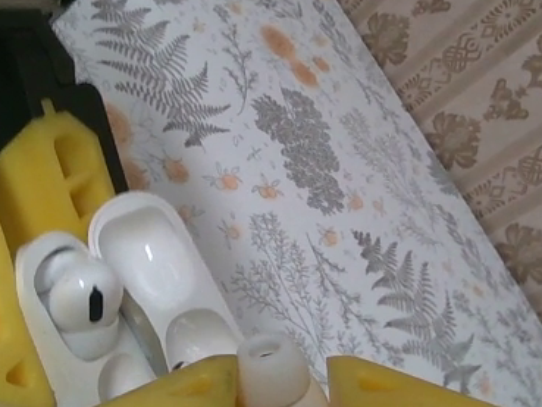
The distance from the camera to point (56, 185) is 5 inches.
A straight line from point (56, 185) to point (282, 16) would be 20 inches long.
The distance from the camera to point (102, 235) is 5 inches.
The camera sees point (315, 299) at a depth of 16 inches.
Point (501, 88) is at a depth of 23 inches.
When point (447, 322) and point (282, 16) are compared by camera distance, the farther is point (282, 16).
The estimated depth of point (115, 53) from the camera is 16 inches.
